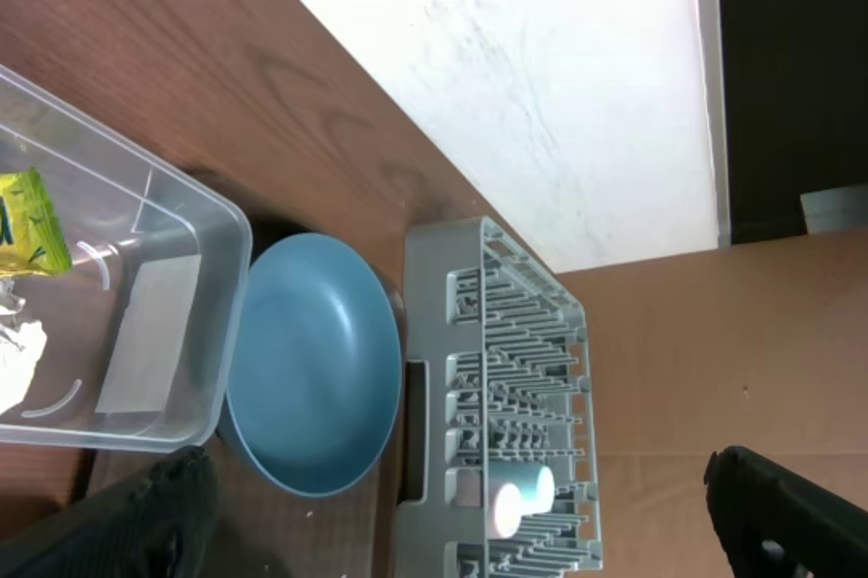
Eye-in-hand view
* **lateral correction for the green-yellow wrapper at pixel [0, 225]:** left 203 mm
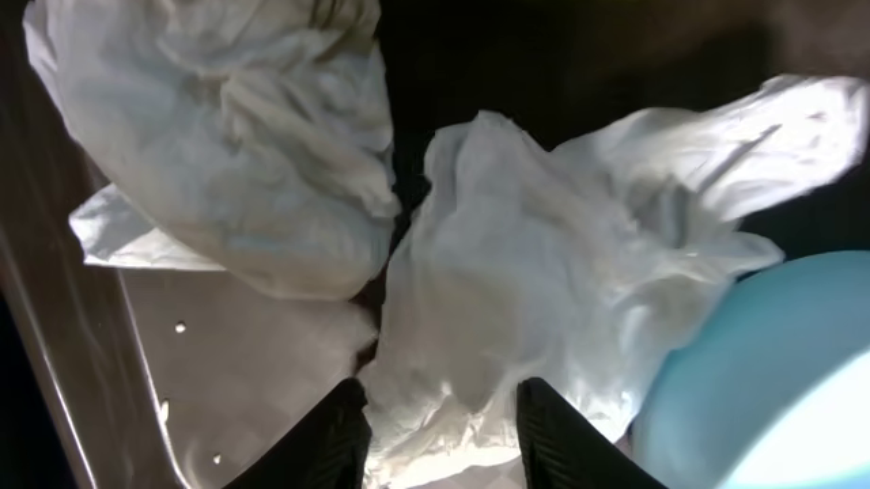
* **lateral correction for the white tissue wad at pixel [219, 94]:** left 32 mm
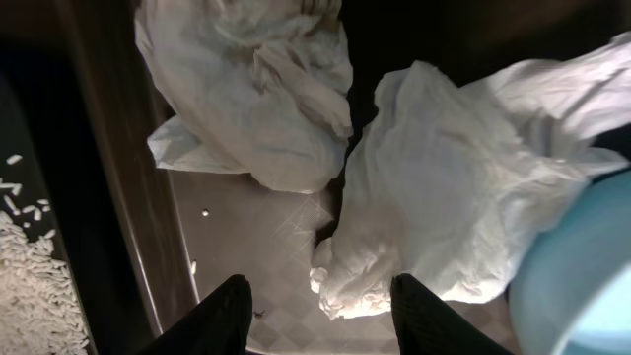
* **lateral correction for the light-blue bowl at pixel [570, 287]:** right 74 mm
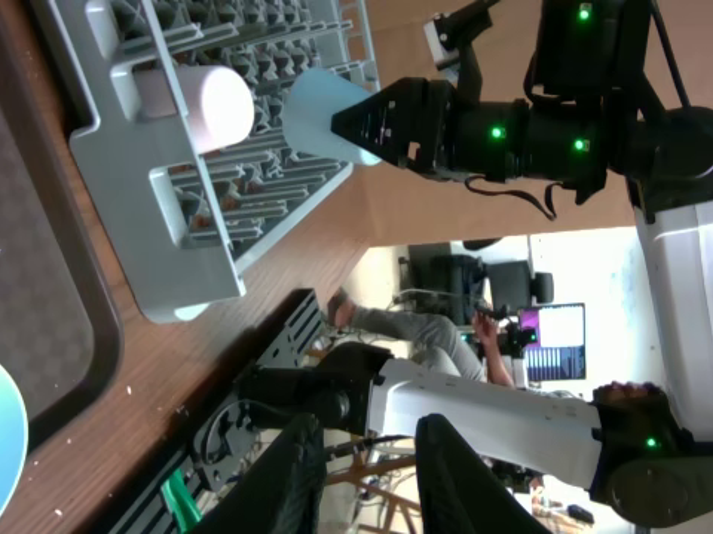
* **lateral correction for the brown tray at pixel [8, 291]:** left 225 mm
